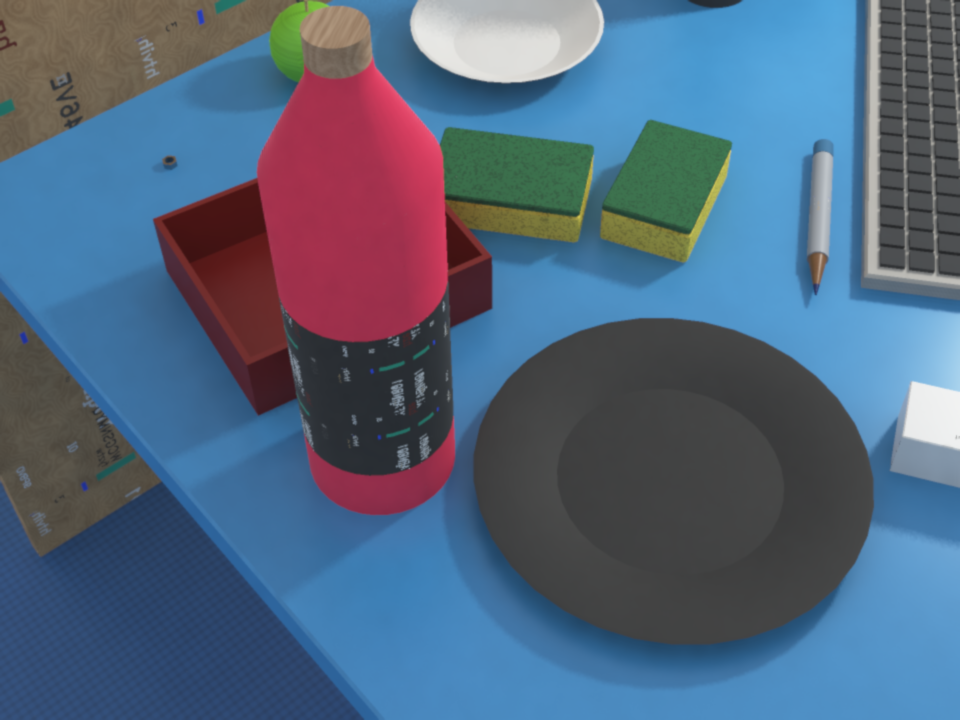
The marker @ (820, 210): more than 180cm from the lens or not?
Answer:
Nope.
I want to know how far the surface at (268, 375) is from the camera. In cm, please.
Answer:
82.4cm.
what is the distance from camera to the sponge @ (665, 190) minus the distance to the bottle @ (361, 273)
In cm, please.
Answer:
28.1cm.
